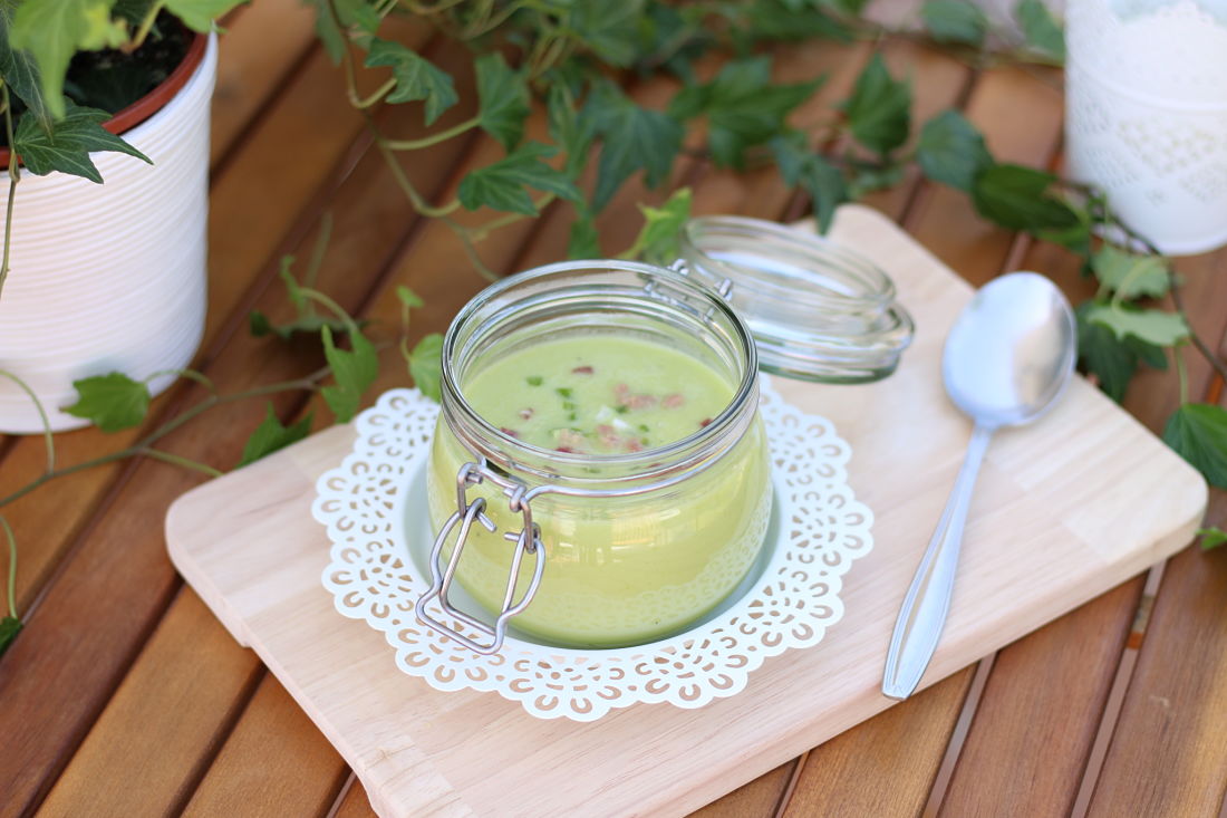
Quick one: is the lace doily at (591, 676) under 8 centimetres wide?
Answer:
No.
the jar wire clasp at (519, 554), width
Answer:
About 3.2 centimetres.
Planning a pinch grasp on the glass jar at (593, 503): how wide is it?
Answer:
About 11.6 centimetres.
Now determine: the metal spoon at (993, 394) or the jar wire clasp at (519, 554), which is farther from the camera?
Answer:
The metal spoon.
